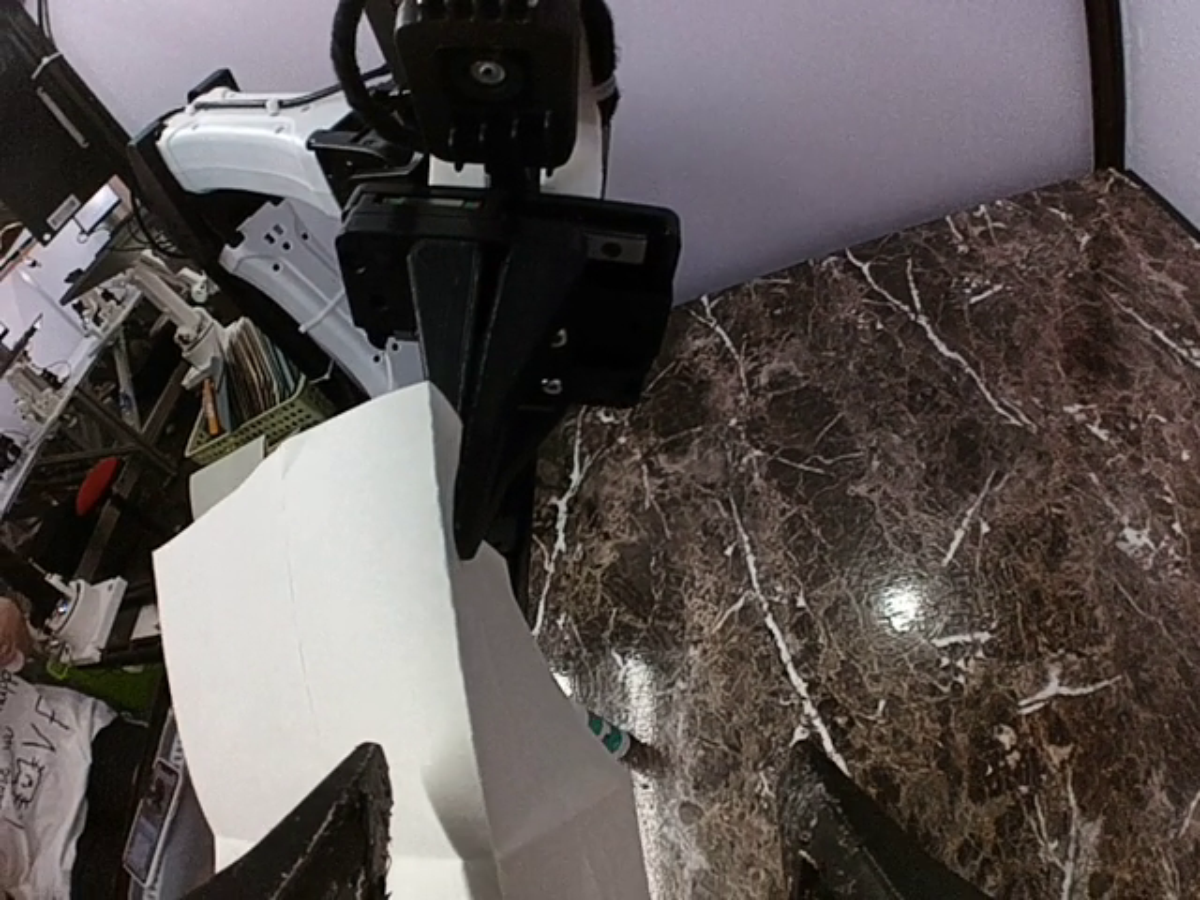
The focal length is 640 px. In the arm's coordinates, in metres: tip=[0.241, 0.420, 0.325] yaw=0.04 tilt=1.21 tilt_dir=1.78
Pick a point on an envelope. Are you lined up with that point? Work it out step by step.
Envelope: pixel (330, 627)
Going straight down, the gripper lands at: (806, 867)
Offset right in the image ≈ -0.055 m
Offset up in the image ≈ 0.032 m
Image right, in the arm's axes = (cos(yaw), sin(yaw)) = (cos(0.04), sin(0.04)) = (0.999, 0.040)
Image up, in the arm's axes = (-sin(yaw), cos(yaw)) = (-0.040, 0.999)
Move = offset right × image right + offset up × image up = -0.055 × (0.999, 0.040) + 0.032 × (-0.040, 0.999) = (-0.056, 0.030) m
Goal = tip + move = (0.241, 0.420) + (-0.056, 0.030) = (0.185, 0.450) m
Distance to move = √((-0.056)² + 0.030²) = 0.064 m
Lined up (within 0.02 m)? 0.064 ≥ 0.02, so no
